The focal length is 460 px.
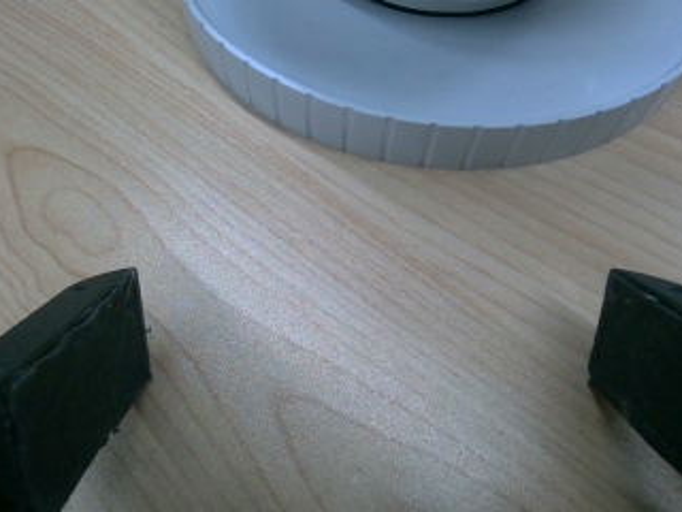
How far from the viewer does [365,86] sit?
0.114 meters

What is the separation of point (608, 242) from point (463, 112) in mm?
46

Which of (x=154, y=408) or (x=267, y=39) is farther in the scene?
(x=267, y=39)

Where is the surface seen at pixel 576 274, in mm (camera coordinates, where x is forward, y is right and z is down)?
(106, 53, 4)

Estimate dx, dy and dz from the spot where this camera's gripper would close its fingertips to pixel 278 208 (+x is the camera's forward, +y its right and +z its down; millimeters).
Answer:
(0, -21, -18)

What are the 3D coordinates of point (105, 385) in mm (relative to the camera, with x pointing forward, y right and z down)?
(69, -36, 19)

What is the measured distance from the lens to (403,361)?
0.096 m

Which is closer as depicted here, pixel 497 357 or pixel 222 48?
pixel 497 357

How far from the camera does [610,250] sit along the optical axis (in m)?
0.109

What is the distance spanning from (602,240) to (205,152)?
10.0 cm

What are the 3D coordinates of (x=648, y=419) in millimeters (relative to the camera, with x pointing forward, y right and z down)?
(74, 48, 26)

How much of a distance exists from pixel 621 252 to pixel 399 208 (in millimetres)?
52

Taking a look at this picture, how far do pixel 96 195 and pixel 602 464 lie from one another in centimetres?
12.5

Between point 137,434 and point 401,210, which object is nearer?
point 137,434

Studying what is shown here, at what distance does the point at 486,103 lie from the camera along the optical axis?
11.2 centimetres

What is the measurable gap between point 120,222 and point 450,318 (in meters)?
0.080

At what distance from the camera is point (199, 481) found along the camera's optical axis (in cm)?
8.5

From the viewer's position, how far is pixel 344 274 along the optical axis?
0.344 ft

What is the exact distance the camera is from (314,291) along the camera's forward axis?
103 mm

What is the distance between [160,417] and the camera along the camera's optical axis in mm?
90

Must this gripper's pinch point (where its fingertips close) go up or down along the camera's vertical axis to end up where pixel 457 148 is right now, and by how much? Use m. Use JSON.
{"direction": "up", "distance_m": 0.032}

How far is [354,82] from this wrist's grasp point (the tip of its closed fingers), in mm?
49

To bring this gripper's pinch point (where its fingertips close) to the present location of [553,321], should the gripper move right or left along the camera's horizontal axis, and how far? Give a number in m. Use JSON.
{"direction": "right", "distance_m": 0.040}

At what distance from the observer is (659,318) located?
7.1 centimetres

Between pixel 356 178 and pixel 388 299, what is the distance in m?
0.033
